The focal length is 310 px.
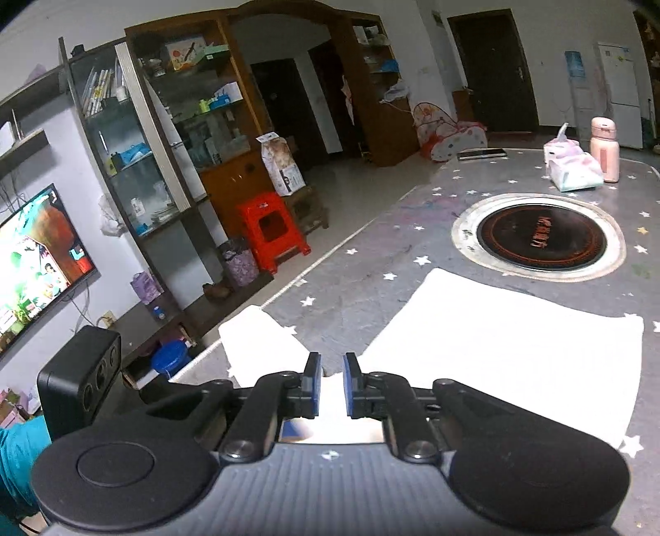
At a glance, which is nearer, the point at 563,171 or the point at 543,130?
the point at 563,171

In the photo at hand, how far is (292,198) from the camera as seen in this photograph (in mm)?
2180

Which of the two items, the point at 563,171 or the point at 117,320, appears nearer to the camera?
the point at 563,171

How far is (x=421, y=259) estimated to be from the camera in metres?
0.45

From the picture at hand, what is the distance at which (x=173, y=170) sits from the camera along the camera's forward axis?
1.44m

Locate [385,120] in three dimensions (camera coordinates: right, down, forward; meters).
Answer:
(0.692, -2.070, 3.407)

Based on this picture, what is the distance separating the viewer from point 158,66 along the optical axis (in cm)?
154.4

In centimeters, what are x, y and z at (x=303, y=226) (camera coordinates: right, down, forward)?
(-20.1, -45.5, 232.8)

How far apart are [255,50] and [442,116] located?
9.360ft

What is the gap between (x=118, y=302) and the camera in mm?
1593

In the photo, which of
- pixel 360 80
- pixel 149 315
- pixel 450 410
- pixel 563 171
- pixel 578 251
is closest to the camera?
pixel 450 410

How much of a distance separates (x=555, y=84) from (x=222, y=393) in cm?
497.1

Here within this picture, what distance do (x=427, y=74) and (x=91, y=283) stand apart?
168.37 inches

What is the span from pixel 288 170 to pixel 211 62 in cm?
117.0

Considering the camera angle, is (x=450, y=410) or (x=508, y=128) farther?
(x=508, y=128)

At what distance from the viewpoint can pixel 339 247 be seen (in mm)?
573

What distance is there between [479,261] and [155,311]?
1.55 m

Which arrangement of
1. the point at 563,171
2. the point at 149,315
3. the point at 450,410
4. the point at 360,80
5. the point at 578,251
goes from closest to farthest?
the point at 450,410
the point at 578,251
the point at 563,171
the point at 149,315
the point at 360,80

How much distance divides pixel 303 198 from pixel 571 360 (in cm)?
225.2

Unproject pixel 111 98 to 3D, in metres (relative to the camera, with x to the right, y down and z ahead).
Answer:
(-1.199, -1.025, 1.121)

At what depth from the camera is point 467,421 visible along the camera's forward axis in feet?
0.20

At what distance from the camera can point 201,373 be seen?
38.7 cm

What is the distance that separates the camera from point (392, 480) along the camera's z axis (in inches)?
1.89
